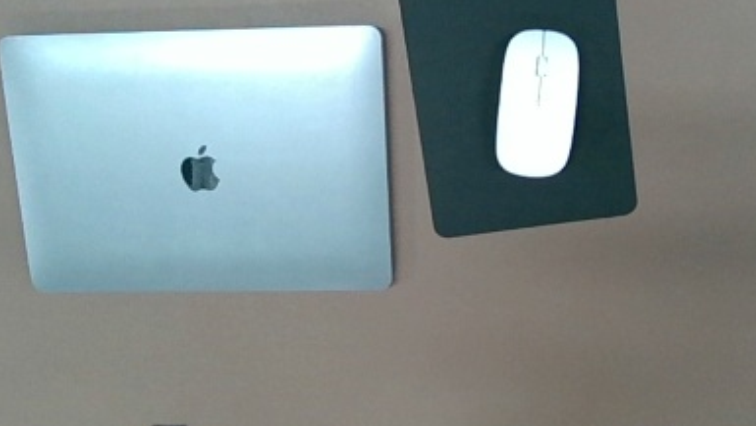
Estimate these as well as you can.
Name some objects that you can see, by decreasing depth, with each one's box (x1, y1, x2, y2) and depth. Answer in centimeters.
silver laptop: [0, 26, 393, 291]; 60.7 cm
white computer mouse: [495, 29, 579, 179]; 56.5 cm

